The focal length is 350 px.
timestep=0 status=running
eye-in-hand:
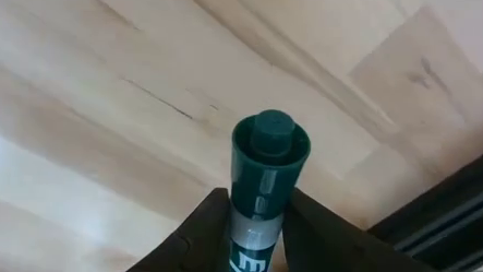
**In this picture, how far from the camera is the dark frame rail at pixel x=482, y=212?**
0.219 metres

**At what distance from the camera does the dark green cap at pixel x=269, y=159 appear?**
0.083 metres

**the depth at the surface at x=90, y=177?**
0.191 metres

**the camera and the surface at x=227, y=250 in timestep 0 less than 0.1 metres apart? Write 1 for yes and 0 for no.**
1

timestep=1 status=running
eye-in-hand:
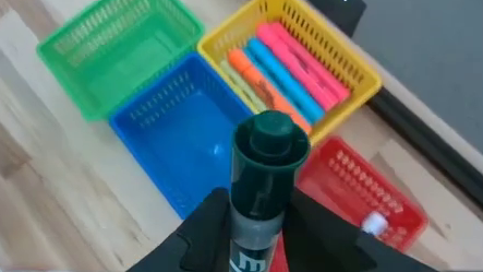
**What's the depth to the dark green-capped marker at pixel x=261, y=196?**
0.087 metres

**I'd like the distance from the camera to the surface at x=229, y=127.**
0.391 metres

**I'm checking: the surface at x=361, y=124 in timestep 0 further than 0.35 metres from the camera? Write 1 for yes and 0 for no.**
0

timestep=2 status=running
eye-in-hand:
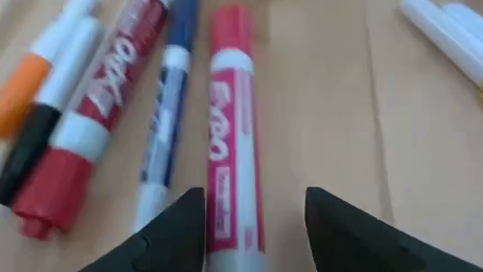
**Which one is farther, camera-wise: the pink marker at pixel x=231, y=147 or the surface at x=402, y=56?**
The surface at x=402, y=56

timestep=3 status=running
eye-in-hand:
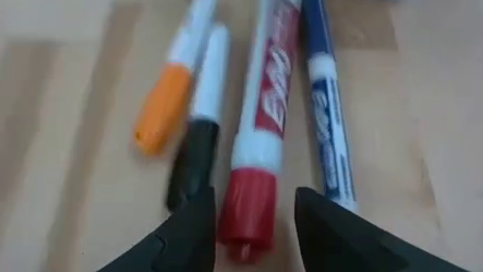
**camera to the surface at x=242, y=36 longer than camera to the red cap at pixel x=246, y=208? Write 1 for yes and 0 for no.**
1

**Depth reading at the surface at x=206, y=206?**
0.090 metres

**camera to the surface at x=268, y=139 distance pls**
0.118 metres

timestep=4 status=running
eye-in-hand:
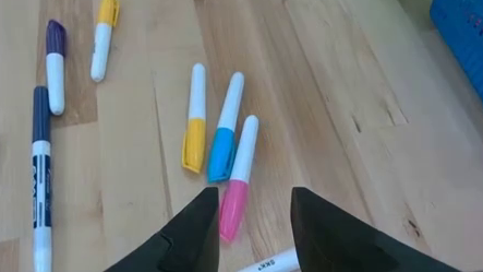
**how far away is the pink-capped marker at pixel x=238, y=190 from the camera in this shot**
0.219 metres

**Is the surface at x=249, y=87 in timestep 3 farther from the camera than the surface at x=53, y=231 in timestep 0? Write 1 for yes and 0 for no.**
0

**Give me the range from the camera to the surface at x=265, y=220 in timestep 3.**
0.107 metres

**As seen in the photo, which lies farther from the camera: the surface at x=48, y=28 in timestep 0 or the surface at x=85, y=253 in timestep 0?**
The surface at x=85, y=253 in timestep 0

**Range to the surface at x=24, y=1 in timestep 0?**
0.136 metres

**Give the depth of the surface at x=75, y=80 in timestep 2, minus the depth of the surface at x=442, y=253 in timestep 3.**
0.021 metres

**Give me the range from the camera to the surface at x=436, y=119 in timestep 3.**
0.144 metres

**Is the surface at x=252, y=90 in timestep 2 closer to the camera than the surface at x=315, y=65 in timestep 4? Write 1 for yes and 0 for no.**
1

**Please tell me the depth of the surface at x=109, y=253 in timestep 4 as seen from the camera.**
0.208 metres

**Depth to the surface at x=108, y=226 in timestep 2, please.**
0.116 metres

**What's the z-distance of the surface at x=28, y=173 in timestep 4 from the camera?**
0.229 metres

